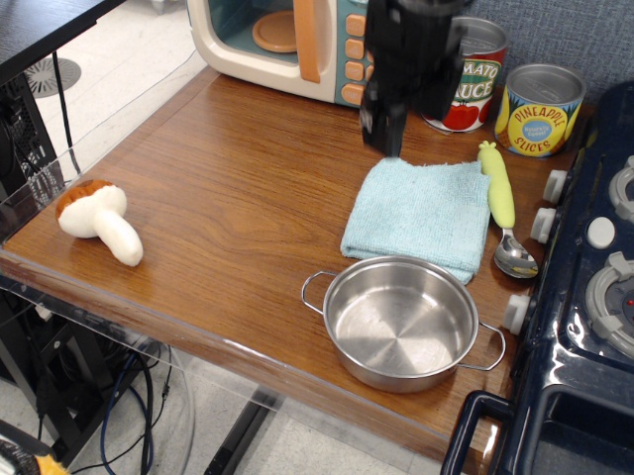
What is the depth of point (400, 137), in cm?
40.3
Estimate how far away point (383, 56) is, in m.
0.394
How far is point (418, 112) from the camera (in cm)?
45.9
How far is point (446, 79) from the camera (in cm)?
42.0
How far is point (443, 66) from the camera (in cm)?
41.9
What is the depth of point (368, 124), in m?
0.388
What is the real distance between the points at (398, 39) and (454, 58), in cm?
6.1
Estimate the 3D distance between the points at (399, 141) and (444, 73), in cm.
6.1
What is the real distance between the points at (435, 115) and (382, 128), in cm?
7.4
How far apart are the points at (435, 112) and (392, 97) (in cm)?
7.4
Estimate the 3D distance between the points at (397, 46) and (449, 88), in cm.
6.4
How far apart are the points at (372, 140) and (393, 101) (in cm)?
4.2
